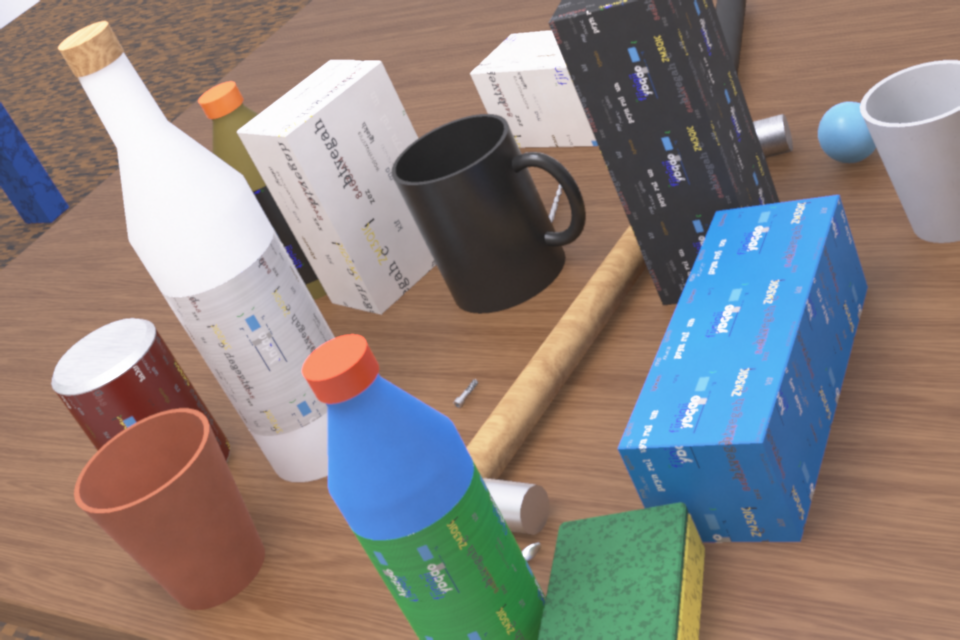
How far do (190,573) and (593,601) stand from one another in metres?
0.26

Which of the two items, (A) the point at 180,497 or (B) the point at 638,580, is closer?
(B) the point at 638,580

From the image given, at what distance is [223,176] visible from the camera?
2.590ft

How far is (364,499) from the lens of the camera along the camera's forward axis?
1.932ft

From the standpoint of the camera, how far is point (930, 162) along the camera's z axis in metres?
0.77

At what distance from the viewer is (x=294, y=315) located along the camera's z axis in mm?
824

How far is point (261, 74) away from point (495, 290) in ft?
2.40

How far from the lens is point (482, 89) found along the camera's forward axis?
44.12 inches

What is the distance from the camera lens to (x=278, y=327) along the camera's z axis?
81.7 centimetres

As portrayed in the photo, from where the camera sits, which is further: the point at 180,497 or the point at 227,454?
the point at 227,454

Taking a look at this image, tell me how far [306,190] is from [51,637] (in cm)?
131.3

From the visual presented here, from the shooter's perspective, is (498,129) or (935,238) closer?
(935,238)

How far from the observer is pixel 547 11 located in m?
1.37

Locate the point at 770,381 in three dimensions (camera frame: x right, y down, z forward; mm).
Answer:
(139, 29, 661)

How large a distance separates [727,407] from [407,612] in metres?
0.18

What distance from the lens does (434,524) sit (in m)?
0.60

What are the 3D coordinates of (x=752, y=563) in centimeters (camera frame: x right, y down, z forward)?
(13.1, 11.7, 66.4)

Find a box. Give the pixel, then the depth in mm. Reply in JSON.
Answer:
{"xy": [750, 372], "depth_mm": 672}
